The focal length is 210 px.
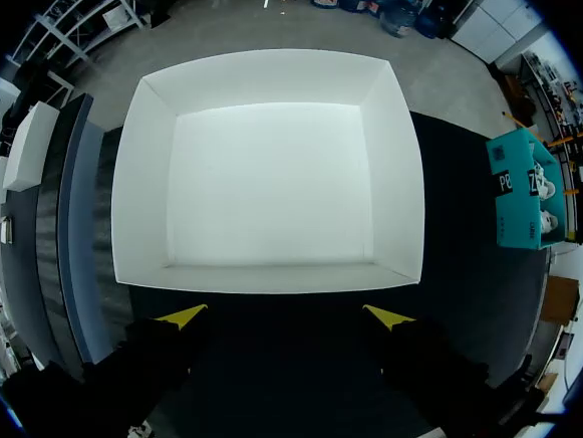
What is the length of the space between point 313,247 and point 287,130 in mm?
209

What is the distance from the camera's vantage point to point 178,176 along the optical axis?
13.57 inches

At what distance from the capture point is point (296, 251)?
345 mm

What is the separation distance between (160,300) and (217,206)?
22.2 centimetres

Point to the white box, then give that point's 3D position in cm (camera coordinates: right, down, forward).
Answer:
[269, 78], at (-3.4, -22.6, 28.6)

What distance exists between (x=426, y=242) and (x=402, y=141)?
223 mm

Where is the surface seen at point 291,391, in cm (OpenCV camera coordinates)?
(0.3, 35.2, 33.0)

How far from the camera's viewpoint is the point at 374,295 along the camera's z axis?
1.136 ft

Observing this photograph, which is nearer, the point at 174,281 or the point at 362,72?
the point at 174,281

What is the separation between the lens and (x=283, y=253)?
0.34m

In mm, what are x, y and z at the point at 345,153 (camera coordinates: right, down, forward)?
(96, -117, 355)

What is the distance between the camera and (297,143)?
35.3 cm

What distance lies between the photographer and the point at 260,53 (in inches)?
8.93

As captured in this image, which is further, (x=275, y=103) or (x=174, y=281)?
(x=275, y=103)

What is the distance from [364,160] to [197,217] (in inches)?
12.29

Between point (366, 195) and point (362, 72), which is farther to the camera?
point (366, 195)

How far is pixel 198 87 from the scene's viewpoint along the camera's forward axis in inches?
11.13

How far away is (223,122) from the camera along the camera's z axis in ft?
1.15
